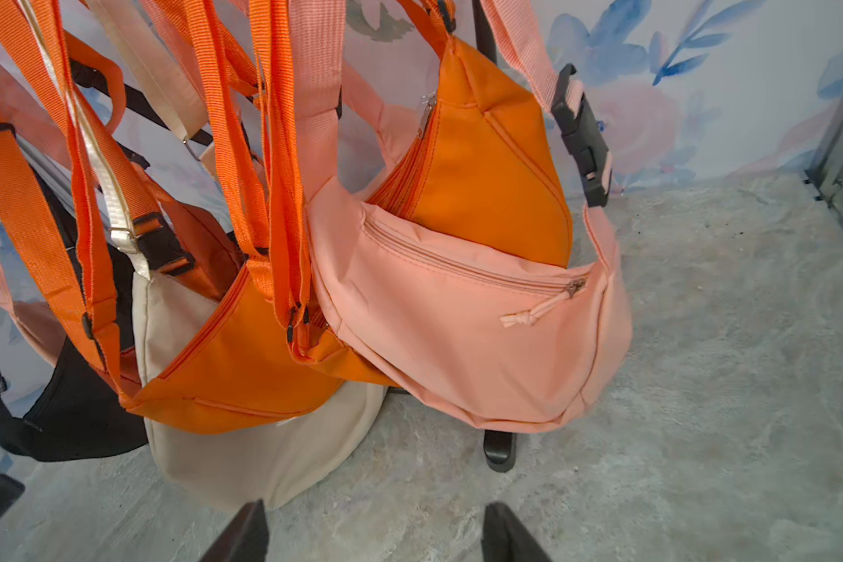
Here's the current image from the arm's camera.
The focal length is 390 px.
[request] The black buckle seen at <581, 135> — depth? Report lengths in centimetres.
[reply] 20.4
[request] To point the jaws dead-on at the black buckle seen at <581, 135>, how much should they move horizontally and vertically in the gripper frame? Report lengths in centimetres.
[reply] 10.4 right, 7.0 up
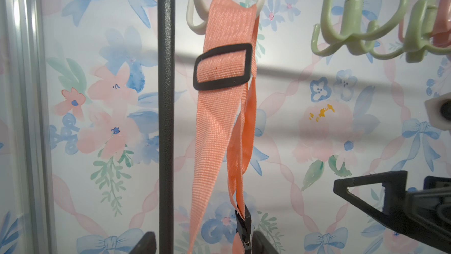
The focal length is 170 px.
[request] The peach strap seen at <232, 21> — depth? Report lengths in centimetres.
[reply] 12.2
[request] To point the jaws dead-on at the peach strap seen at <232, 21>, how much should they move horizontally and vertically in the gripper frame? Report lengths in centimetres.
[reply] 2.0 right, 10.5 up
